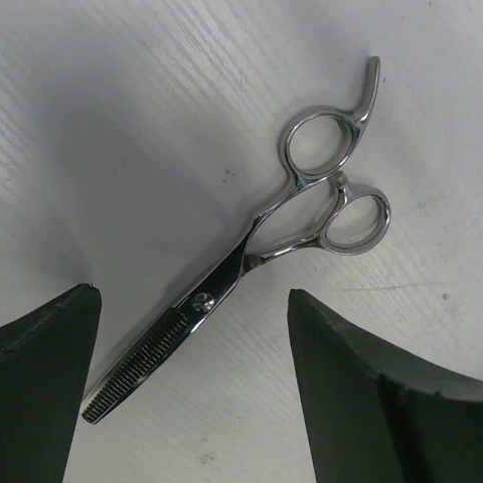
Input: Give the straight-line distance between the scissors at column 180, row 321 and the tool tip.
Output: 0.7 inches
